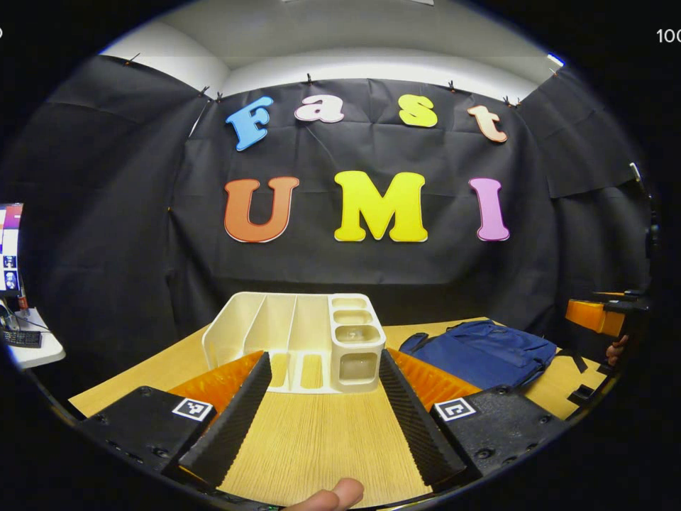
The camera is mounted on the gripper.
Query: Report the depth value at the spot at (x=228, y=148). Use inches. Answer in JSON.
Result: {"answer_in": 31}
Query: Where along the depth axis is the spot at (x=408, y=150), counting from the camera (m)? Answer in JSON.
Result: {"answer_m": 0.79}
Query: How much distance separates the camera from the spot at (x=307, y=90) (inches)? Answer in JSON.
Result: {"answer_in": 33}
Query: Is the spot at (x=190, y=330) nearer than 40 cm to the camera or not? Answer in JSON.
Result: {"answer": false}
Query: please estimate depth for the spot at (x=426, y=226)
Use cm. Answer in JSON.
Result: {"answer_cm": 78}
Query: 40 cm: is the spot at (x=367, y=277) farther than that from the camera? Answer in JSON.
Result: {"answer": true}
